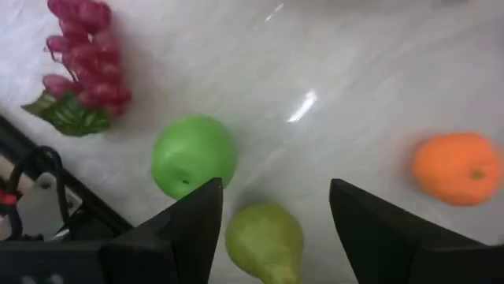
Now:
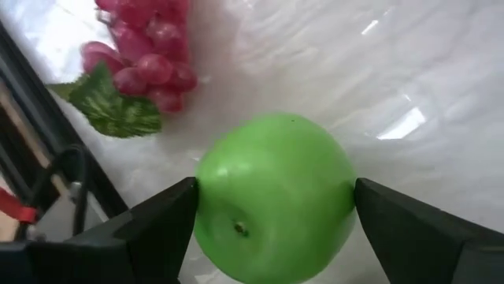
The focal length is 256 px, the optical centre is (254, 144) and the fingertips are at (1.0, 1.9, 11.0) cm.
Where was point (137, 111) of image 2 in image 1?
[93, 118]
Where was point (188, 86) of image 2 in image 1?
[125, 99]
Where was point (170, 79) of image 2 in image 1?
[117, 96]
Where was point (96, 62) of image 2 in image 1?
[62, 90]
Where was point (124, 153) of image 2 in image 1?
[79, 148]
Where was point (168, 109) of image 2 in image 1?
[113, 114]
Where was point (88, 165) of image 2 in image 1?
[58, 161]
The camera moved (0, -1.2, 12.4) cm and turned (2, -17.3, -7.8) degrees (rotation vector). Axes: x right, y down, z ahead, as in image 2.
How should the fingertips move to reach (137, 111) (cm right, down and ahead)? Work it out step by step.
Match in image 1: (93, 118)
Lens distortion: small
Without the rotation = (93, 118) rotated by (-2, 17.3, 7.8) degrees = (190, 116)
Disparity in x = 190 - 137 = 53 px
Pixels from centre = 190 - 254 = -64 px
Depth = (focal length * move right - pixels from centre * move ahead) / disparity = (256 * 0 - (-64) * 12.4) / 53 = (0 - (-793.6)) / 53 = 793.6 / 53 = 15.0 cm
Right of the camera = (x - centre x) * depth / focal length = (137 - 254) * 15.0 / 256 = -6.9 cm
Down from the camera = (y - centre y) * depth / focal length = (111 - 144) * 15.0 / 256 = -1.9 cm
Offset = (right, down, depth) - fingertips = (-6.9, -1.9, 15.0) - (1.0, 1.9, 11.0) = (-7.9, -3.8, 4.0) cm
Between the fingers? no
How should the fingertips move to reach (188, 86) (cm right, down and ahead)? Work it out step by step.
Match in image 1: (125, 99)
Lens distortion: small
Without the rotation = (125, 99) rotated by (-2, 17.3, 7.8) degrees = (217, 101)
Disparity in x = 217 - 188 = 29 px
Pixels from centre = 217 - 254 = -37 px
Depth = (focal length * move right - pixels from centre * move ahead) / disparity = (256 * 0 - (-37) * 12.4) / 29 = (0 - (-458.8)) / 29 = 458.8 / 29 = 15.8 cm
Right of the camera = (x - centre x) * depth / focal length = (188 - 254) * 15.8 / 256 = -4.1 cm
Down from the camera = (y - centre y) * depth / focal length = (86 - 144) * 15.8 / 256 = -3.6 cm
Offset = (right, down, depth) - fingertips = (-4.1, -3.6, 15.8) - (1.0, 1.9, 11.0) = (-5.1, -5.5, 4.8) cm
Between the fingers? no
